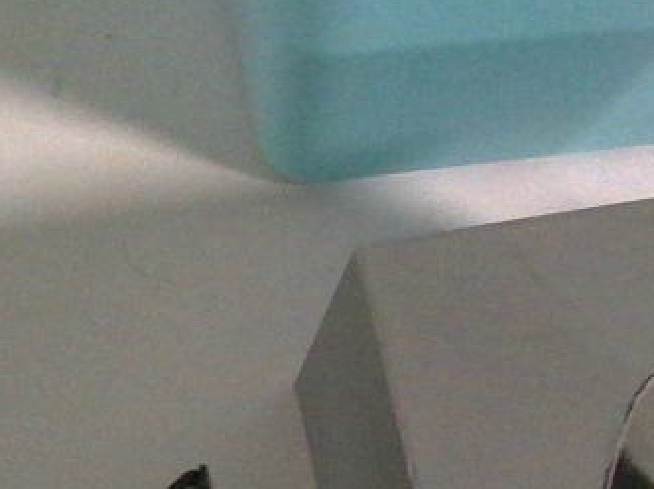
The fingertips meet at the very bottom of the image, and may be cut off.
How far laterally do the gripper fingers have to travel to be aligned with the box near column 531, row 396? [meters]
right: 0.009
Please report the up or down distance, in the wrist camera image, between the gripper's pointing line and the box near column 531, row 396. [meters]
up: 0.016
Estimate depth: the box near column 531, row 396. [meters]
0.090
